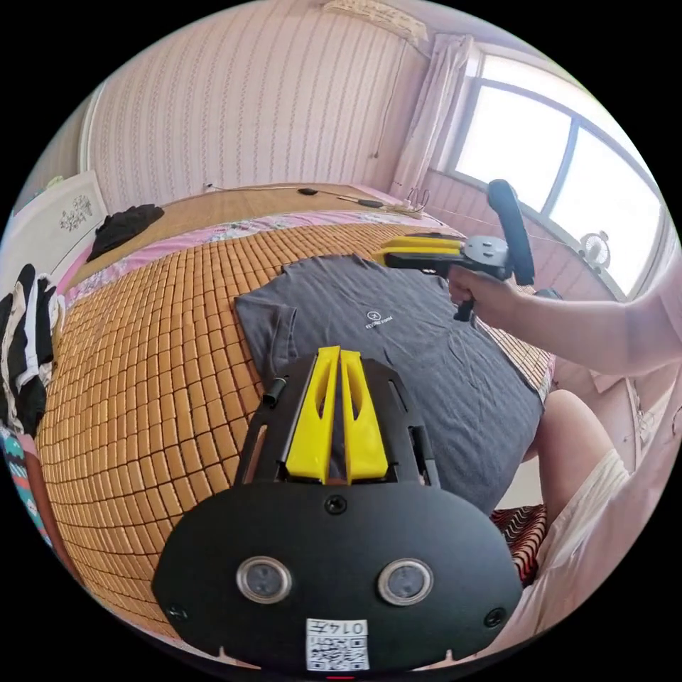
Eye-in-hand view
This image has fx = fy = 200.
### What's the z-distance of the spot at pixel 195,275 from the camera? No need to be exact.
Approximately 38 centimeters.

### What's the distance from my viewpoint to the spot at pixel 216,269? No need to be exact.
Approximately 41 centimeters.

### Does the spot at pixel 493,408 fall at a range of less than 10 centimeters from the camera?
No.

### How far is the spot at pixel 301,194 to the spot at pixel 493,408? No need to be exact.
Approximately 140 centimeters.

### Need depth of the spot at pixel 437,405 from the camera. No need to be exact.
Approximately 28 centimeters.

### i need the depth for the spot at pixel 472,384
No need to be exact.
Approximately 32 centimeters.

